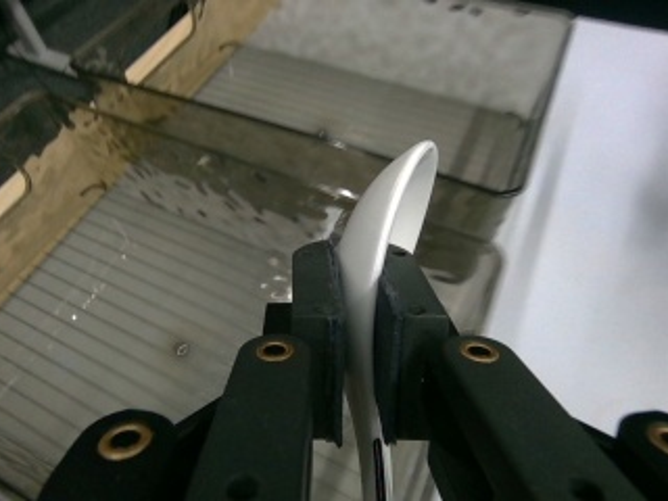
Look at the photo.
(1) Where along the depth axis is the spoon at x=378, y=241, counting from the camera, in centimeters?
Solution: approximately 9.9 cm
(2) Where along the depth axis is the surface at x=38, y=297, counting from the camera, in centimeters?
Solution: approximately 25.7 cm
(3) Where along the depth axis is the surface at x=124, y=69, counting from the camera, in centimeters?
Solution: approximately 29.9 cm
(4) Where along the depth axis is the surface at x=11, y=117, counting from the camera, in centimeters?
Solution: approximately 24.1 cm
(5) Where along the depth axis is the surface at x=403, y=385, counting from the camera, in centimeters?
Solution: approximately 7.9 cm
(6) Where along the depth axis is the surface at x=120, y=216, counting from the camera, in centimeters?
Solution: approximately 28.8 cm
